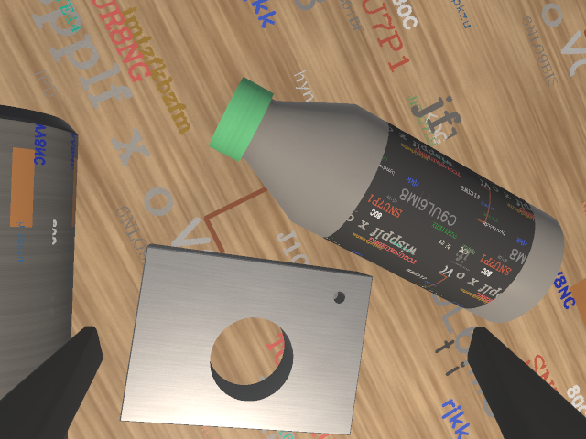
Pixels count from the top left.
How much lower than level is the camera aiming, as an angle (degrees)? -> About 78 deg
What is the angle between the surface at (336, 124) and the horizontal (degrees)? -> About 36 deg
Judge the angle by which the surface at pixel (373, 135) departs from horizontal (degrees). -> About 29 deg
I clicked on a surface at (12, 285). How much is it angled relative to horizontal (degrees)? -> About 34 deg
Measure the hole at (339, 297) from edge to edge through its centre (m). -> About 0.005 m
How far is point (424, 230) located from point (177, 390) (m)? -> About 0.114 m
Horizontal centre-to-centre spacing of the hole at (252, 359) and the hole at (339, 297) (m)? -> About 0.044 m
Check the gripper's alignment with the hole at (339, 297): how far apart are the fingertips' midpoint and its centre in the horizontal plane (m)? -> About 0.037 m
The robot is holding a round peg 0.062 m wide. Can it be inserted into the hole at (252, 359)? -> Nope
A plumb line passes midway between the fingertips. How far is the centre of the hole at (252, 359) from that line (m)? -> About 0.025 m
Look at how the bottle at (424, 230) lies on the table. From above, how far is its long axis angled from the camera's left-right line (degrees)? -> About 26 deg
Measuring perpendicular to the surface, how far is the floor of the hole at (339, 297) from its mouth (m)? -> About 0.010 m
